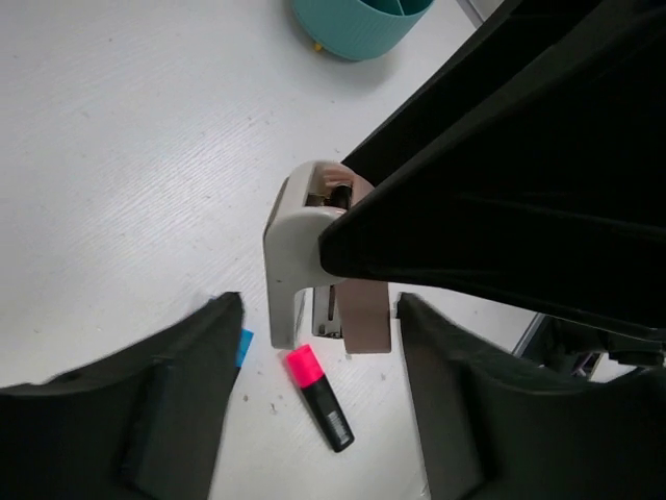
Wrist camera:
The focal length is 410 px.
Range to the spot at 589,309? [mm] The depth is 87 millimeters.
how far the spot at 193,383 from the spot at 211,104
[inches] Approximately 14.1 inches.
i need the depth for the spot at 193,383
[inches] About 3.9 inches from the camera.
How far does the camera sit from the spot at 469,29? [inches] Approximately 22.9 inches.
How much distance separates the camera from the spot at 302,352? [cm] Around 38.1 centimeters.
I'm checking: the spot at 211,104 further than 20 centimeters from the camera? Yes
